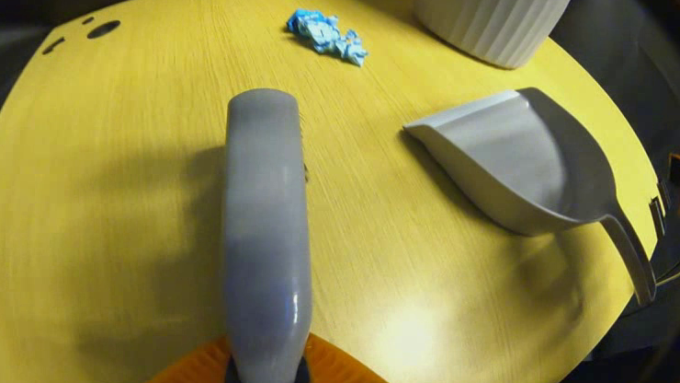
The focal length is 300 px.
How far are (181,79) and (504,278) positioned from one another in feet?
1.043

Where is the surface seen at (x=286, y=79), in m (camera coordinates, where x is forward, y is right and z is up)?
(0.232, -0.041, 0.109)

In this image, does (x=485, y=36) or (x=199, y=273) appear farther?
(x=485, y=36)

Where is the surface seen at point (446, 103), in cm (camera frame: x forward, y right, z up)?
(25.5, 10.4, 9.2)

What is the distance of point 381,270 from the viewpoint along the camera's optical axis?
0.553ft

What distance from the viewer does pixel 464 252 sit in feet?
0.602

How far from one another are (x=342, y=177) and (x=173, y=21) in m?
0.314

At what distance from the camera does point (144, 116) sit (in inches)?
7.52

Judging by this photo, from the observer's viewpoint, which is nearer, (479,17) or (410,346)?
(410,346)

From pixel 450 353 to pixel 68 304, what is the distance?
0.811ft

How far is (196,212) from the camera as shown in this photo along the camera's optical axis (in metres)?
0.163

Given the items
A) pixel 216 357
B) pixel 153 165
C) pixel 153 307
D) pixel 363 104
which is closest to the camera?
pixel 216 357

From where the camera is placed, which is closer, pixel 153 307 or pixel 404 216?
pixel 153 307

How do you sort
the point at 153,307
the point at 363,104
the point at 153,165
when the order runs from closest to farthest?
the point at 153,307 → the point at 153,165 → the point at 363,104

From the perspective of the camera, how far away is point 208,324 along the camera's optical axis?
133 millimetres

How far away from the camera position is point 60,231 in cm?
13.3

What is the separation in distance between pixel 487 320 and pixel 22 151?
1.383 ft

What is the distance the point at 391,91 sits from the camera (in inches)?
9.71

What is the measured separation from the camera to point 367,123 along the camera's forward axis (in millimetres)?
222

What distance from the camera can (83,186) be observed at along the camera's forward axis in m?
0.153

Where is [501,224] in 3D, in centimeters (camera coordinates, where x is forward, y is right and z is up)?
(19.6, 12.3, -2.5)

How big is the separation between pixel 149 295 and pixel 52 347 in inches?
3.76

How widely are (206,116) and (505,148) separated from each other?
25.5 centimetres
